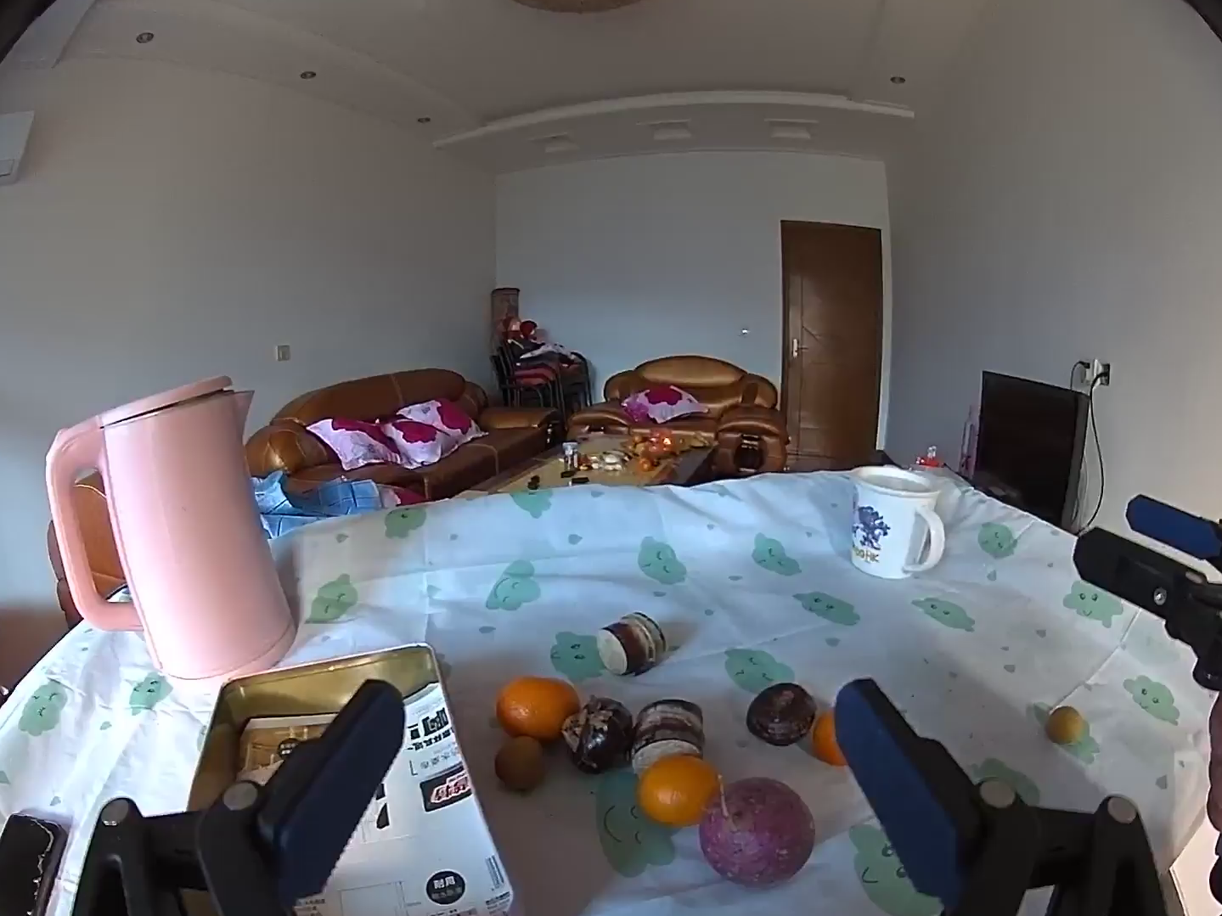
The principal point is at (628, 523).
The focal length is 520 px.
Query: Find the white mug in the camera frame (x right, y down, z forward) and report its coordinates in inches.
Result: (10.7, -0.3, 17.8)
